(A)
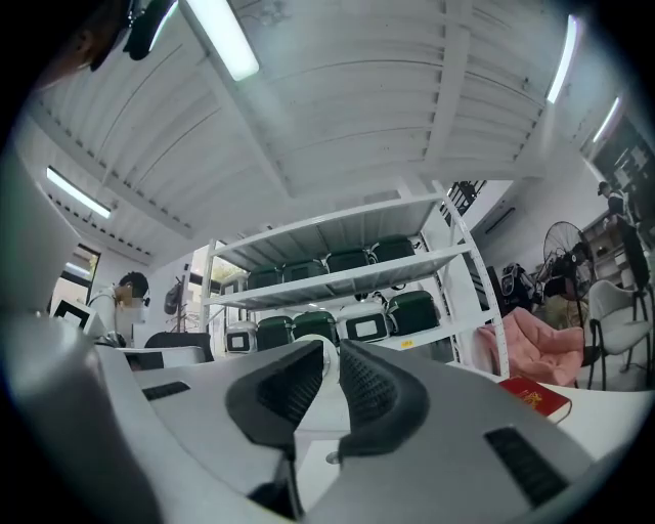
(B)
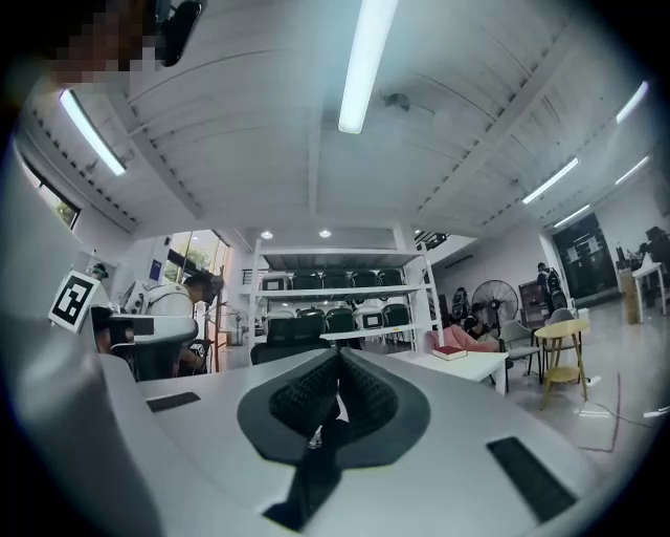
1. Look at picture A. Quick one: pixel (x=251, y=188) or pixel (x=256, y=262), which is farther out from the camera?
pixel (x=251, y=188)
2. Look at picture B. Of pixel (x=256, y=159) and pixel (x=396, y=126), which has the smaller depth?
pixel (x=396, y=126)
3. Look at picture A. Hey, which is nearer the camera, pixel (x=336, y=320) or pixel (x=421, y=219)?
pixel (x=336, y=320)
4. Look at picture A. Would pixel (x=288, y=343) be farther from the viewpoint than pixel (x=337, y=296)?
no
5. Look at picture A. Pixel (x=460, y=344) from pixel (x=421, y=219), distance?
approximately 1.3 m
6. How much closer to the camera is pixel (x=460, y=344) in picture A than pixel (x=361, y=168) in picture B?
0.9 m
